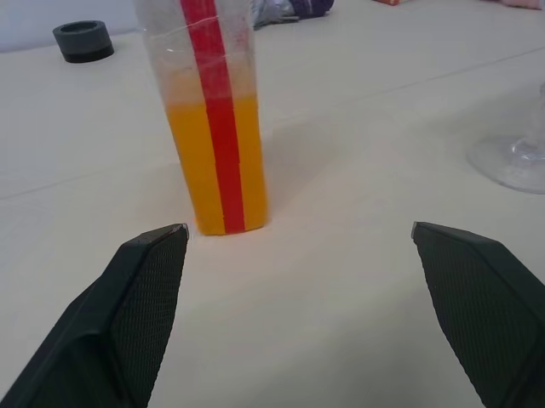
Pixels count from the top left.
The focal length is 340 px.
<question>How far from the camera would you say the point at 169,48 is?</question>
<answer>0.142 metres or so.</answer>
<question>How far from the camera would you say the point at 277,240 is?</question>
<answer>0.189 metres or so.</answer>
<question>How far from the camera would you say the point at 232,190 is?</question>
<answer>0.180 metres or so.</answer>
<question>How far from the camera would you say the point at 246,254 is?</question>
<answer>0.183 metres or so.</answer>
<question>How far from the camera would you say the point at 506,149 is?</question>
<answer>0.243 metres or so.</answer>
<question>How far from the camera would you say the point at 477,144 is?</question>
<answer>0.249 metres or so.</answer>
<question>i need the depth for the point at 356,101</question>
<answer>The point at 356,101 sits about 0.311 metres away.</answer>
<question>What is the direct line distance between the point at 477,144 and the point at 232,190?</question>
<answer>approx 0.190 metres</answer>
